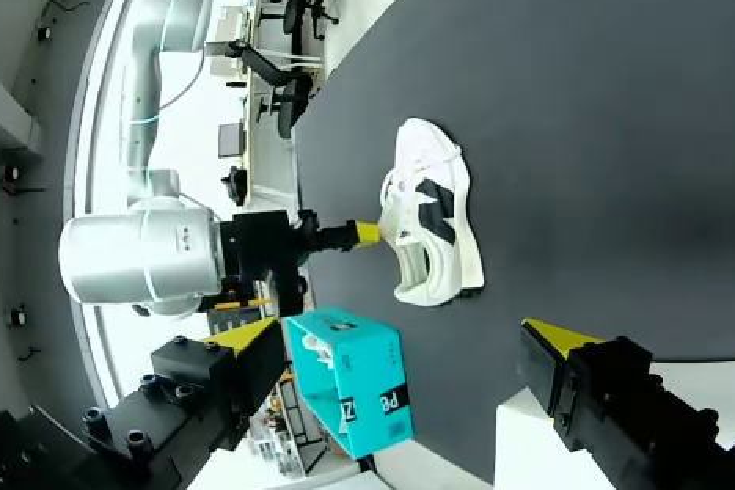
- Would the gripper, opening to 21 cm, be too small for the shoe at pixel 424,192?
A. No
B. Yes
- A
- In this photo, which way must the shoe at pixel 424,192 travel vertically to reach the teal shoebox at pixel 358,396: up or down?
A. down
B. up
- A
